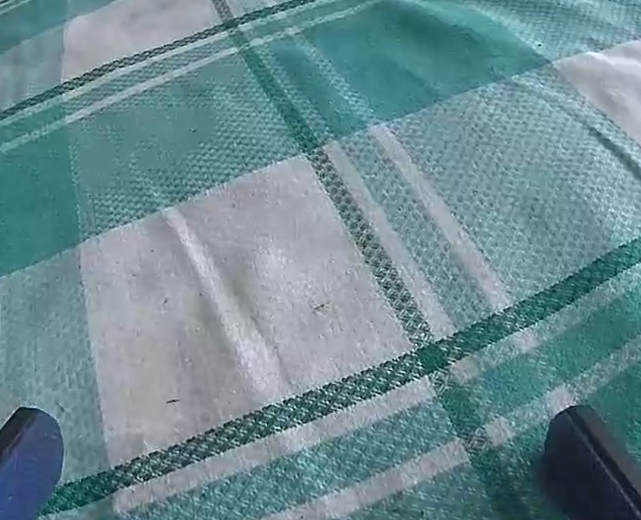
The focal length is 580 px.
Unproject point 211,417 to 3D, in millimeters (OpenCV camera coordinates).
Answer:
(-25, 36, 128)

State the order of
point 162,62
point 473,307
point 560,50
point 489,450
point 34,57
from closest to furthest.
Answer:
point 489,450 < point 473,307 < point 560,50 < point 162,62 < point 34,57

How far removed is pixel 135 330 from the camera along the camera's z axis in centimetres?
14.6

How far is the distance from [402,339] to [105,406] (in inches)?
2.94

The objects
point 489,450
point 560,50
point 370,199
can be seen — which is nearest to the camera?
point 489,450

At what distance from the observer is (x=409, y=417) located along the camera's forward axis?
0.122 meters

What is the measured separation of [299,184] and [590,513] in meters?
0.120

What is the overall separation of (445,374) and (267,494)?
0.156ft

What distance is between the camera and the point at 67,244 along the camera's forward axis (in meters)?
0.169

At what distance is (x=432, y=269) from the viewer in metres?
0.145

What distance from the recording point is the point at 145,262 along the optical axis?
16.0 cm

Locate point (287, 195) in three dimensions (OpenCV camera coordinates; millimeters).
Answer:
(-10, -19, 167)

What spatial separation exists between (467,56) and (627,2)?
92 mm

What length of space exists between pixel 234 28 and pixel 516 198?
0.147 m

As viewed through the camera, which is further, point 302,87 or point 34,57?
point 34,57

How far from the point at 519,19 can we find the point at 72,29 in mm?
222

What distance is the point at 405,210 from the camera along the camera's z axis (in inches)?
6.20

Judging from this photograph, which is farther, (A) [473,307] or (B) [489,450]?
(A) [473,307]

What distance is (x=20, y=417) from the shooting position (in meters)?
0.101

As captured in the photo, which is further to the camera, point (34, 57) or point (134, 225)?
point (34, 57)

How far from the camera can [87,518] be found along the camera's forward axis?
115 mm

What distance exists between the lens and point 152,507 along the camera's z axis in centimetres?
11.5

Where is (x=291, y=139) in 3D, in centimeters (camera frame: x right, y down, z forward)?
(-0.9, -3.9, 18.3)
